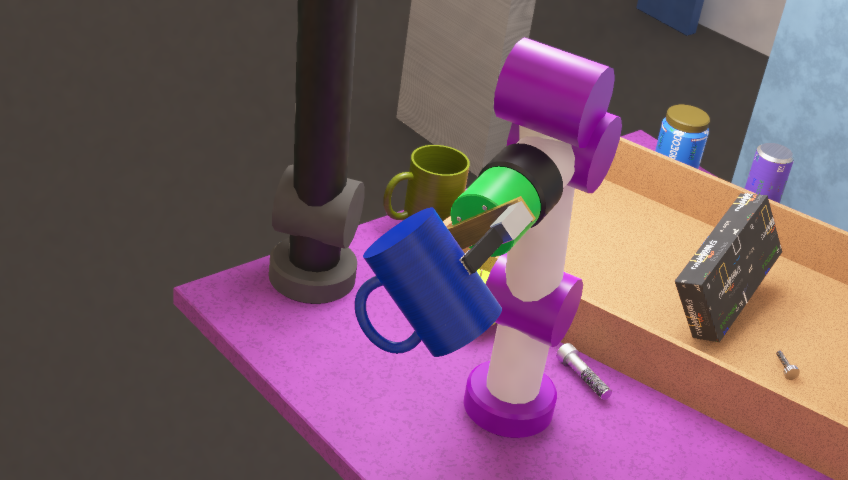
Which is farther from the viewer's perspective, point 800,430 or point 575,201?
point 575,201

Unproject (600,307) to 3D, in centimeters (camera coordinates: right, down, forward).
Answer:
(21.2, 8.1, 156.6)

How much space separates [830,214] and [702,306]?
0.766 meters

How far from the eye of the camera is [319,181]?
1535mm

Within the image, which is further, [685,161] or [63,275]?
[63,275]

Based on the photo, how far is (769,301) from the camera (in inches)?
68.85

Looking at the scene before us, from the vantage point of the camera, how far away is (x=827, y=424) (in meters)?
1.452

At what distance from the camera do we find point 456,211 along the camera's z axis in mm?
1166

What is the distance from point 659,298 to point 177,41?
2832 mm

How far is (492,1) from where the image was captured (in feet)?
11.479

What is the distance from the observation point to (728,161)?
4.025 metres

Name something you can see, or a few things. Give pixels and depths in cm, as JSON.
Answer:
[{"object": "bolt", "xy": [582, 370], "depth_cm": 155.4}, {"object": "box", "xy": [729, 267], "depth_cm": 163.5}]

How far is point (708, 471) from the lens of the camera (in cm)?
146.2

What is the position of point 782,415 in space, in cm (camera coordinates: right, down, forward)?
(40.7, 19.9, 148.1)

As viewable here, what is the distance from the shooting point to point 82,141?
143.78 inches

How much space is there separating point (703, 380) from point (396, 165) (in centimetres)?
230.2

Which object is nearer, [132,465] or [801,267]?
[801,267]

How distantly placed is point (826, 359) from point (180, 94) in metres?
2.669
